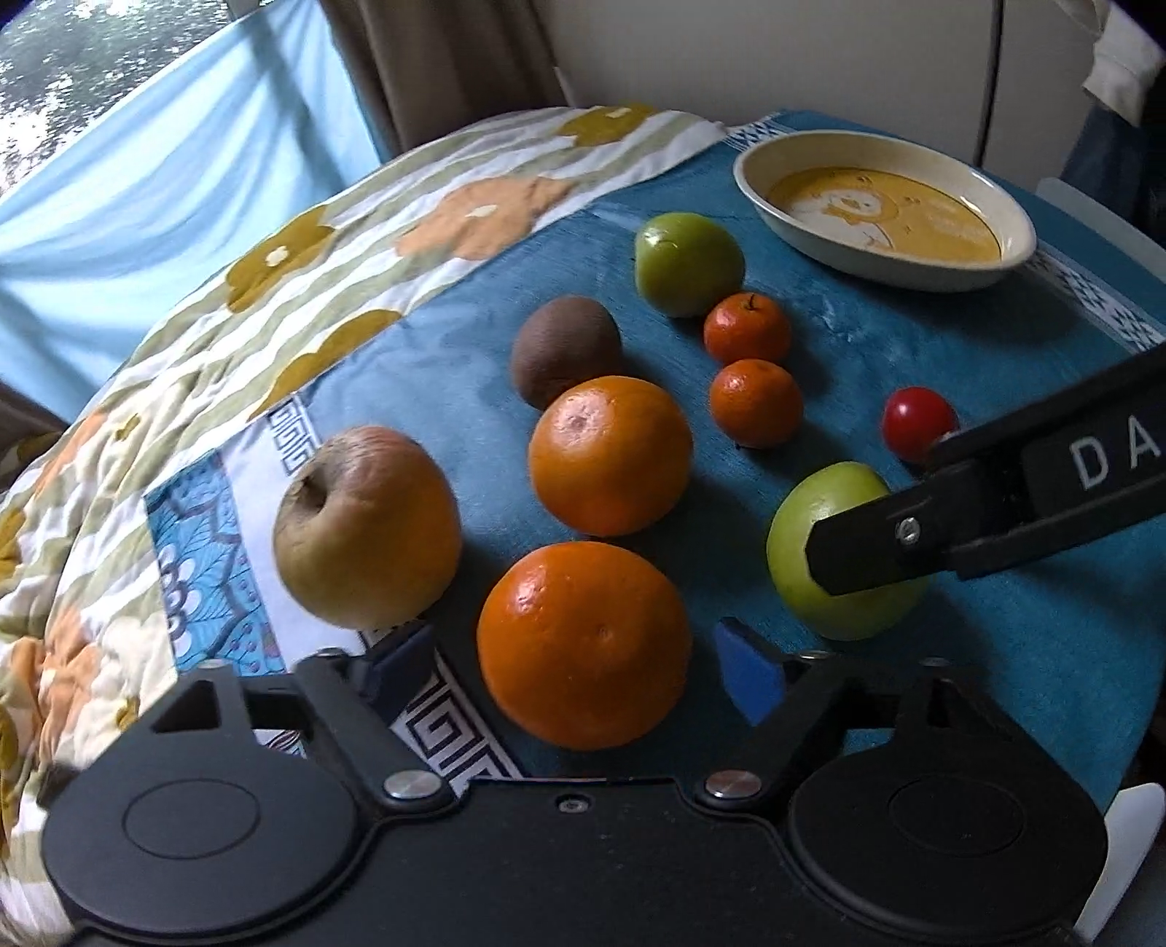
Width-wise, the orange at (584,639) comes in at 2.3 inches.
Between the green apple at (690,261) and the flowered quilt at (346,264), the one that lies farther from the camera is the flowered quilt.
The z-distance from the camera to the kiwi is 8.9 inches.
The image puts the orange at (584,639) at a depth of 5.4 inches.
